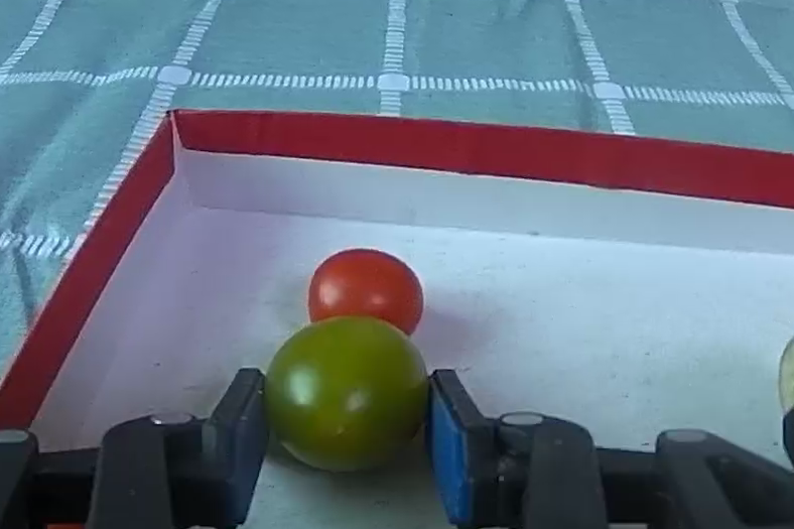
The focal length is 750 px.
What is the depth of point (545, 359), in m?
0.185
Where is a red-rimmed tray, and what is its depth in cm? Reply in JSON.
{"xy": [90, 251], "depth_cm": 17.9}
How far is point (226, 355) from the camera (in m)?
0.189
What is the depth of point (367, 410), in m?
0.138
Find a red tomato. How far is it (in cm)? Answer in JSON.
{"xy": [367, 289], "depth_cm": 17.8}
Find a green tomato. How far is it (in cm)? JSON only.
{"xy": [347, 393], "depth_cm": 13.8}
